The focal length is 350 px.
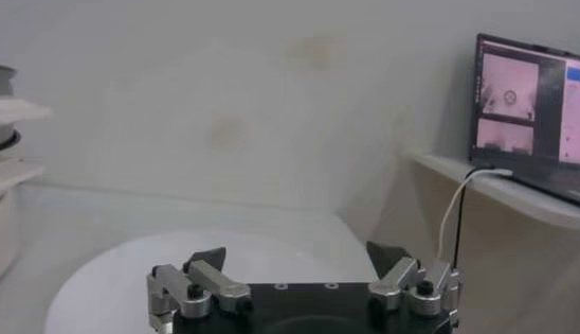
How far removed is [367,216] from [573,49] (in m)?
0.57

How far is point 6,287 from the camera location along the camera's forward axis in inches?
14.17

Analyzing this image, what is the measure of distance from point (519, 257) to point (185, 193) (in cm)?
76.2

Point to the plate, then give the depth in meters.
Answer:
(98, 286), 0.362 meters

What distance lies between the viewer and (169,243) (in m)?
0.47

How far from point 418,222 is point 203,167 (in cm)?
49.4

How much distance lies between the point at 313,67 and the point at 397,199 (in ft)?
1.13

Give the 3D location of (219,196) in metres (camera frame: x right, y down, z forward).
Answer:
(-0.141, 0.059, 0.701)

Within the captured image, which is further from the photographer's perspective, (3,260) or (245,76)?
(245,76)

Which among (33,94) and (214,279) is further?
(33,94)

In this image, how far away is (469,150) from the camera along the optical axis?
67.7 centimetres

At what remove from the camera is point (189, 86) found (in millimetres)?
639

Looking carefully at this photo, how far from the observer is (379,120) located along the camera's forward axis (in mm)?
727

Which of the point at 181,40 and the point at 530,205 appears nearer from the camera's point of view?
the point at 530,205

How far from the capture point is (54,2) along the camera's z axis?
0.57 meters

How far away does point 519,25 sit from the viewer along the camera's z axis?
732 mm

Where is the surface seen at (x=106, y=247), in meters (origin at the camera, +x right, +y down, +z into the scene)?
(-0.249, 0.109, 0.467)

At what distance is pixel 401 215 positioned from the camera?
0.80 meters
